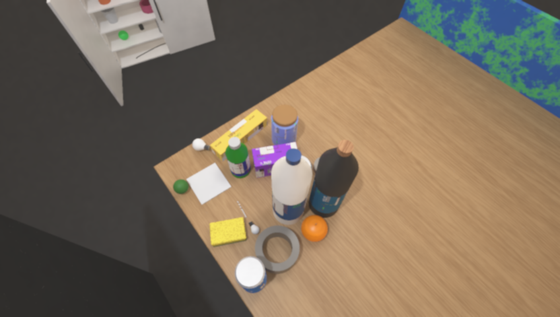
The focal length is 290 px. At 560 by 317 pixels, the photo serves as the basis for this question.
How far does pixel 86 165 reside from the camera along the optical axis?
1812 millimetres

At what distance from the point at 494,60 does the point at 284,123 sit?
0.842m

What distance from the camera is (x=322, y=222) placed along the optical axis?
2.468 ft

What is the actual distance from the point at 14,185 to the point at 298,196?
77.37 inches

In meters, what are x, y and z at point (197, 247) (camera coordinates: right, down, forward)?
(-0.443, 0.478, 1.575)

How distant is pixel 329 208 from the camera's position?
29.54 inches

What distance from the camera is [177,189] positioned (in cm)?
81.8

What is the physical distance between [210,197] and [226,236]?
0.132 meters

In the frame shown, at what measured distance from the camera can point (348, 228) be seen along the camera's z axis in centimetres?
80.6

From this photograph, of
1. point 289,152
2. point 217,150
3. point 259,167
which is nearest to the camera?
point 289,152

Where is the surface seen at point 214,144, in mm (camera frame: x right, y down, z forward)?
(-197, -41, 884)

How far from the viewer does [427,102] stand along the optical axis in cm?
102.8

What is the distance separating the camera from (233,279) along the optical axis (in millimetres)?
740

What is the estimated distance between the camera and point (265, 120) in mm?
943

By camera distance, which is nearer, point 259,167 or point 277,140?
point 259,167

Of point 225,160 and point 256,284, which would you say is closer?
point 256,284

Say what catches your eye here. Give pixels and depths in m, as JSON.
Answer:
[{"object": "bottle", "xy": [238, 158], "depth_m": 0.779}, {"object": "jar", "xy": [284, 125], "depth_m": 0.816}, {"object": "sponge", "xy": [227, 232], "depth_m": 0.772}, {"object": "can", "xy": [251, 274], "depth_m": 0.631}]

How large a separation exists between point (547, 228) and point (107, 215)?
1921mm
